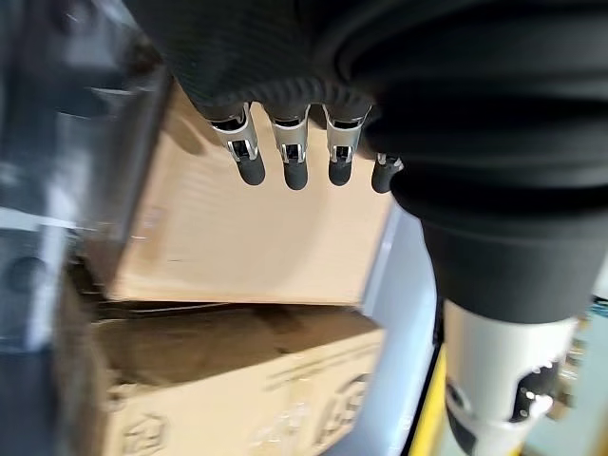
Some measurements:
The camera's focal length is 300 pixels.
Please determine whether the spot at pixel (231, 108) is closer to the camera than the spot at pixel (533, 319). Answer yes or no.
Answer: no
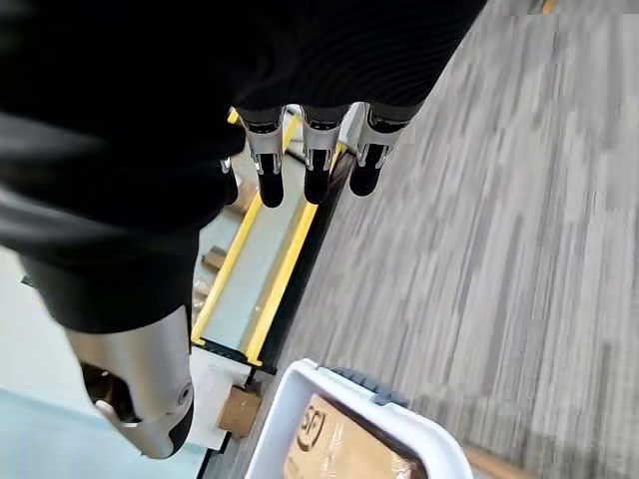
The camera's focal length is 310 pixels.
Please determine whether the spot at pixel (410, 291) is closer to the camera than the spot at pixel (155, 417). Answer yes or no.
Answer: no
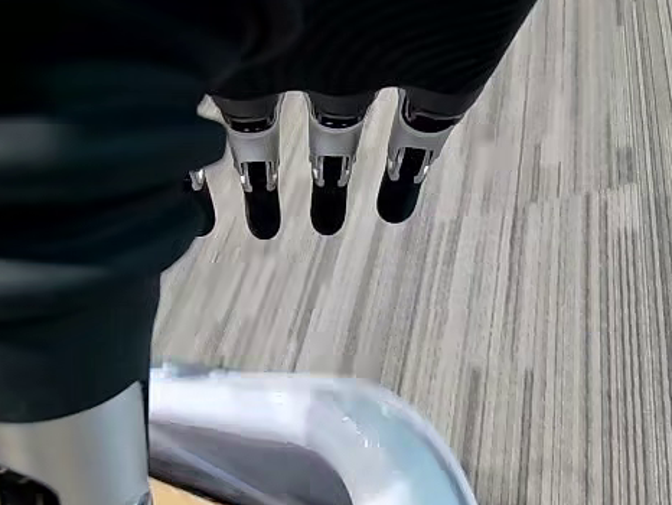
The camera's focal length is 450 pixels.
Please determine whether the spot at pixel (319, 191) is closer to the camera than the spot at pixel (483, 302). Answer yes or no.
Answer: yes
